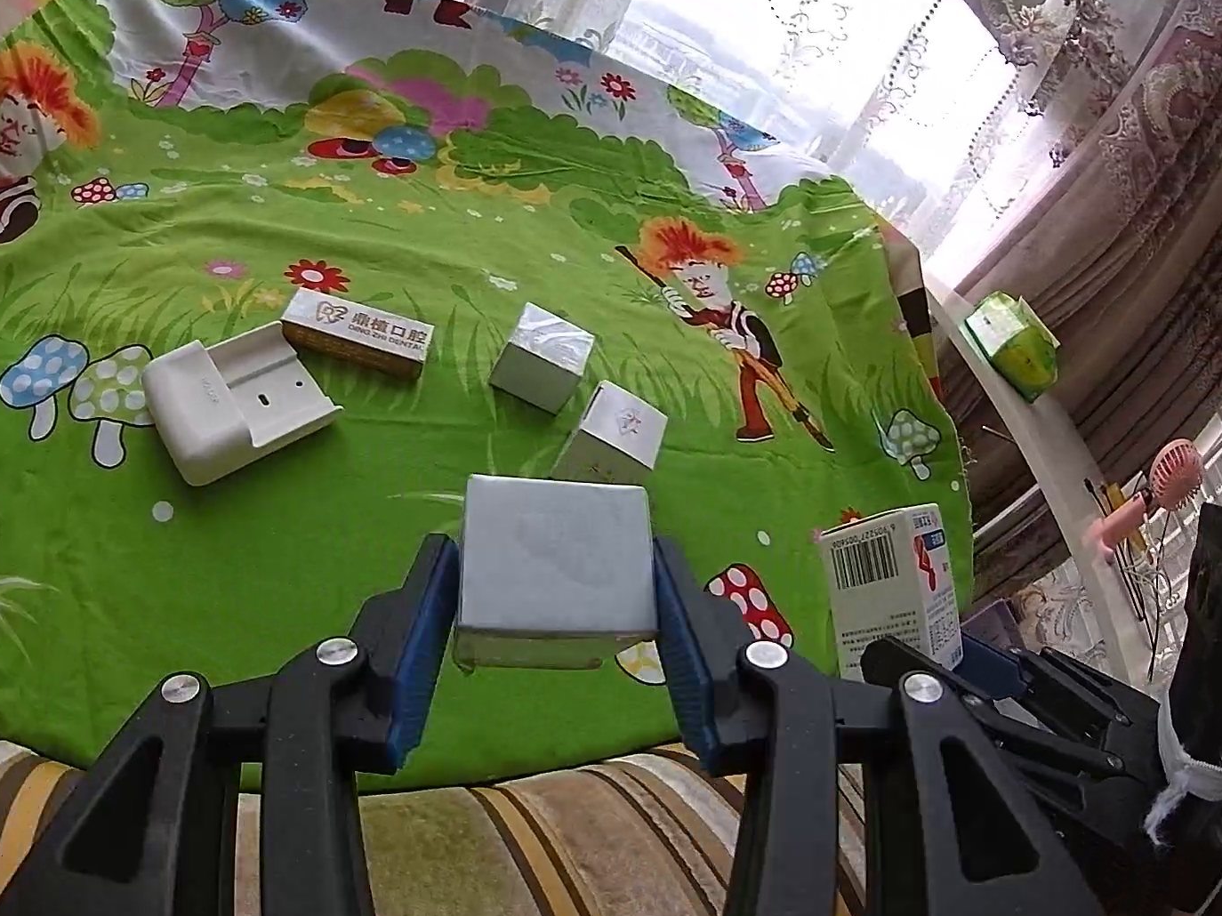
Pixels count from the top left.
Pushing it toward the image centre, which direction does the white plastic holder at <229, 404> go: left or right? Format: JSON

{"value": "right"}

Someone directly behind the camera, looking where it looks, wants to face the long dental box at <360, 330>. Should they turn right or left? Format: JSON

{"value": "left"}

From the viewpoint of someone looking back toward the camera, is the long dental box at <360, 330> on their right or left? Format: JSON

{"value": "right"}

